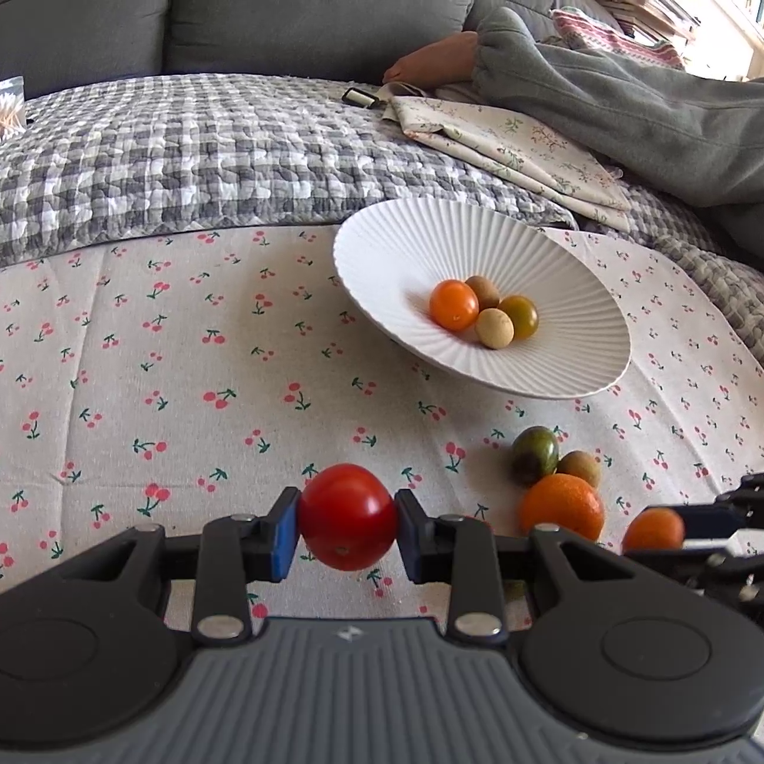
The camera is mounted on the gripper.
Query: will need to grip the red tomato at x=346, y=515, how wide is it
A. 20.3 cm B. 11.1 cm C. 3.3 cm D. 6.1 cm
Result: C. 3.3 cm
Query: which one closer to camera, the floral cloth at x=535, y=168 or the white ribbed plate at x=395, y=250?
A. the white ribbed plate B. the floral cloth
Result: A. the white ribbed plate
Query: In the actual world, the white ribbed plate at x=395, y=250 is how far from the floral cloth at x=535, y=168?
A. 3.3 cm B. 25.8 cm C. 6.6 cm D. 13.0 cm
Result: B. 25.8 cm
